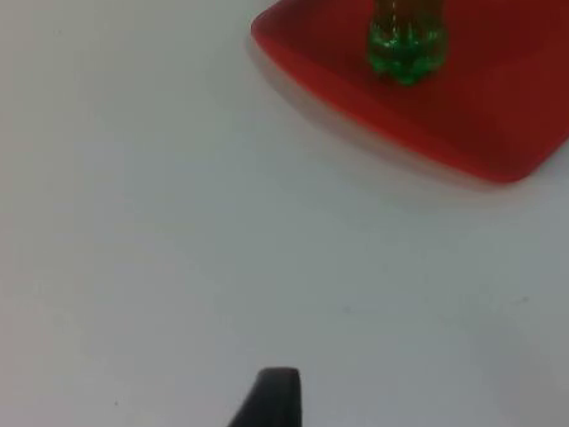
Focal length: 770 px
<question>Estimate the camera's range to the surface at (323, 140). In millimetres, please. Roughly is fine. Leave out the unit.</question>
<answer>550</answer>
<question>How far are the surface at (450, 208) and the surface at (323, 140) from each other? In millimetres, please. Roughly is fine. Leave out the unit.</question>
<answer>106</answer>
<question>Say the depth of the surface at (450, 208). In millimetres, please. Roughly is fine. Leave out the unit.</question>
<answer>500</answer>
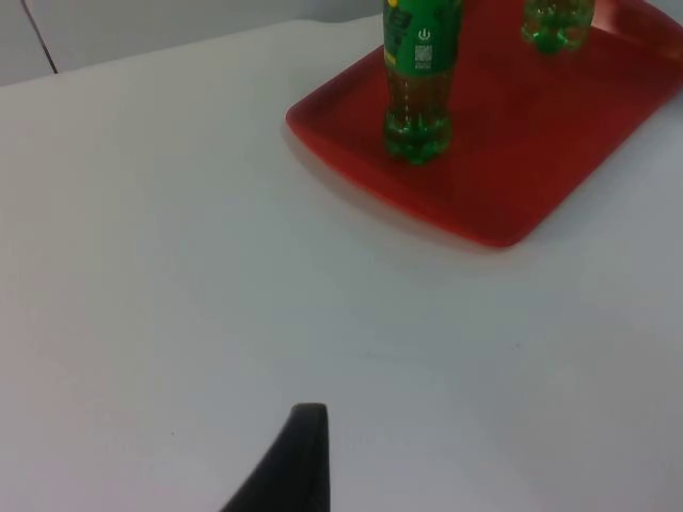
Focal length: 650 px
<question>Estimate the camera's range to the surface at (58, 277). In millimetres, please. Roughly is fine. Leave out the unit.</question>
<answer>520</answer>
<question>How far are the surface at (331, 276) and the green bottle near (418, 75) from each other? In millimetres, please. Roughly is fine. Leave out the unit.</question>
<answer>169</answer>
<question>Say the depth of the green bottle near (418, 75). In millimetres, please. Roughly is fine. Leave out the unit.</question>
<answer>503</answer>
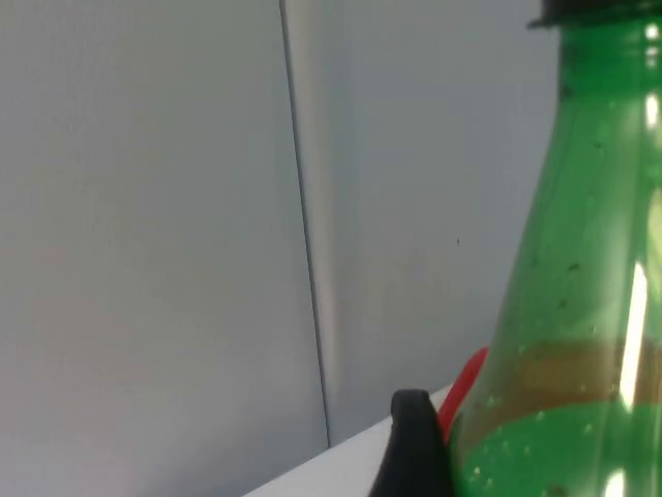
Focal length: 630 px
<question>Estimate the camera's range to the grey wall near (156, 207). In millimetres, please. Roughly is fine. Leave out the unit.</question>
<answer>279</answer>
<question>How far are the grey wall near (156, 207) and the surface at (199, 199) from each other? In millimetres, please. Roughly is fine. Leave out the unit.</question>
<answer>20</answer>
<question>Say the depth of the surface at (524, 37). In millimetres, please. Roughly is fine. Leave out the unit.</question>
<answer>381</answer>
